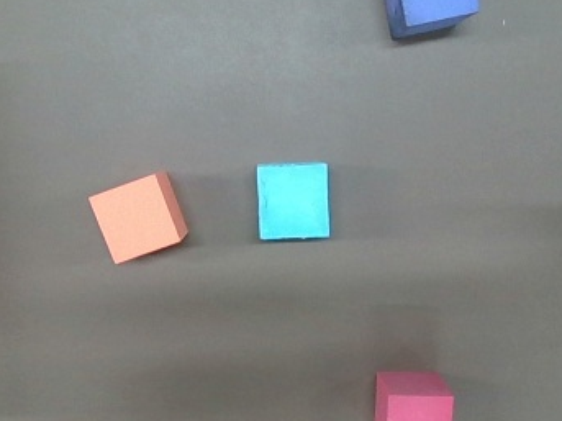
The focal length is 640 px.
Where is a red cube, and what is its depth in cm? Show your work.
Position in the image: (415, 413)
Edge pixels: (374, 415), (453, 415)
Size in the image = 453 − 374 = 79 px
Physical size ≈ 7.0 cm
Distance from the camera = focal length × physical size ÷ size in the image = 640 × 7.0 ÷ 79 = 56.7 cm
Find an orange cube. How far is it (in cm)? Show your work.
Position in the image: (136, 215)
Edge pixels: (126, 182), (153, 253)
Size in the image = √((153 − 126)² + (253 − 182)²) = 76 px
Physical size ≈ 6.2 cm
Distance from the camera = focal length × physical size ÷ size in the image = 640 × 6.2 ÷ 76 = 52.2 cm
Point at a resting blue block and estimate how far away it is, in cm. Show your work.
Position in the image: (292, 200)
Edge pixels: (291, 163), (295, 239)
Size in the image = √((295 − 291)² + (239 − 163)²) = 76 px
Physical size ≈ 6.4 cm
Distance from the camera = focal length × physical size ÷ size in the image = 640 × 6.4 ÷ 76 = 53.9 cm
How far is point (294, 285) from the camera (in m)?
0.601
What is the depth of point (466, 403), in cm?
62.4
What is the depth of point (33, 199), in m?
0.585
